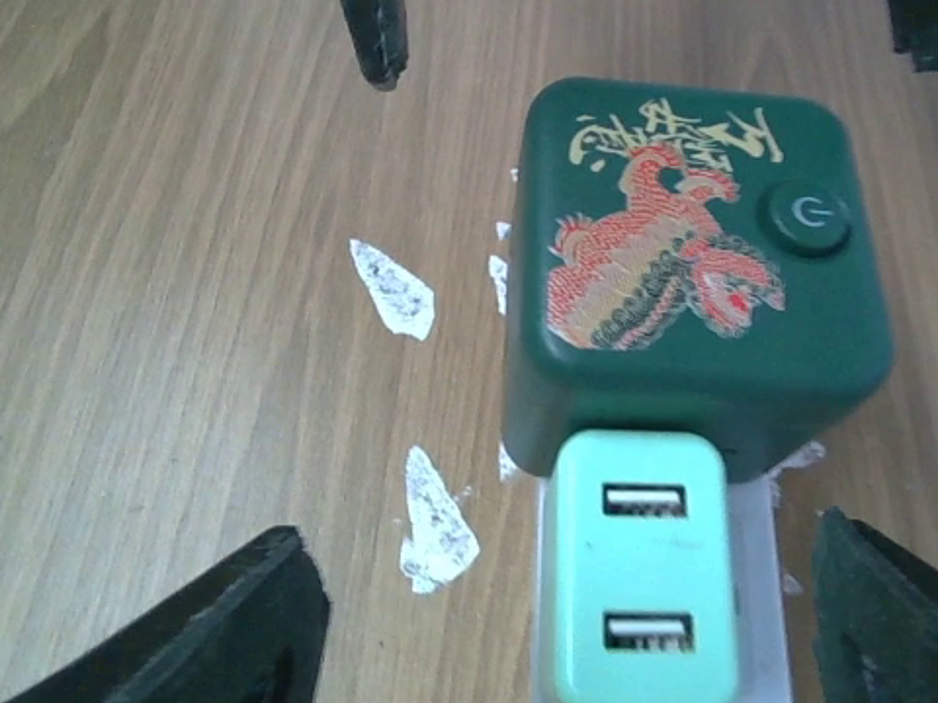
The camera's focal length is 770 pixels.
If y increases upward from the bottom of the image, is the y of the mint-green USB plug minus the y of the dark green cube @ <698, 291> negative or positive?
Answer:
negative
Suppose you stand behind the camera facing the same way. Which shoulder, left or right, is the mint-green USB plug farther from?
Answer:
left
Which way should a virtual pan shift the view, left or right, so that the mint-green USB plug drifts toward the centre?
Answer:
right
